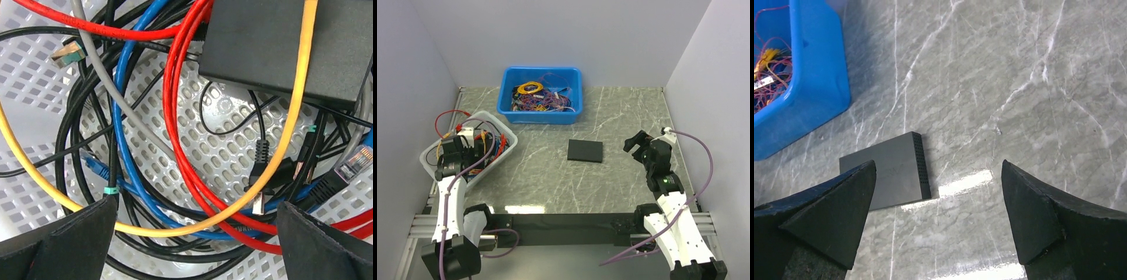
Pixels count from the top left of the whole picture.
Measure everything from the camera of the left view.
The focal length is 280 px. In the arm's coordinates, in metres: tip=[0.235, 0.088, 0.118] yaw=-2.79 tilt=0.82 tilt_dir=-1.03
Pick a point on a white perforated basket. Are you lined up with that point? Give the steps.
White perforated basket: at (28, 77)
Where the gripper would land, going straight down: (214, 190)
Gap right in the image ≈ -0.144 m
Gap up in the image ≈ 0.084 m
Image right, in the arm's axes = (cos(yaw), sin(yaw)) = (cos(-2.79), sin(-2.79)) = (-0.939, -0.344)
Image up, in the arm's axes = (-sin(yaw), cos(yaw)) = (0.344, -0.939)
Move = gap right × image right + gap up × image up = -0.144 × (-0.939, -0.344) + 0.084 × (0.344, -0.939) = (0.164, -0.029) m
New position = tip + move = (0.235, 0.088) + (0.164, -0.029) = (0.399, 0.059) m
Length of the move = √(0.164² + (-0.029)²) = 0.167 m
Lined up (within 0.02 m)? 0.167 ≥ 0.02, so no
